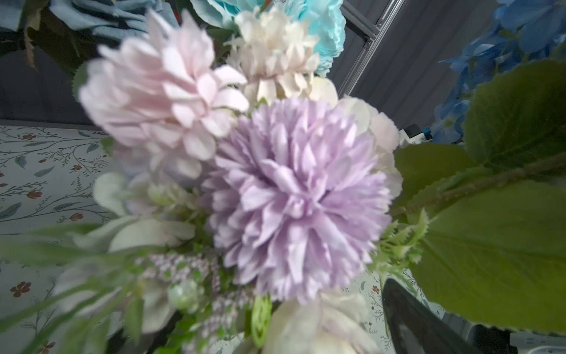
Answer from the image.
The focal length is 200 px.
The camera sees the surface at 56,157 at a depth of 38.3 centimetres.
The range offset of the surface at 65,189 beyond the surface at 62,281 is 28.8 centimetres.
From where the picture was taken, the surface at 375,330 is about 40.3 centimetres away.
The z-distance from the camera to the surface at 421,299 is 44.9 centimetres.
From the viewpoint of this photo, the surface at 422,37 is 63.3 centimetres away.
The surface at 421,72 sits 64.2 centimetres from the camera.
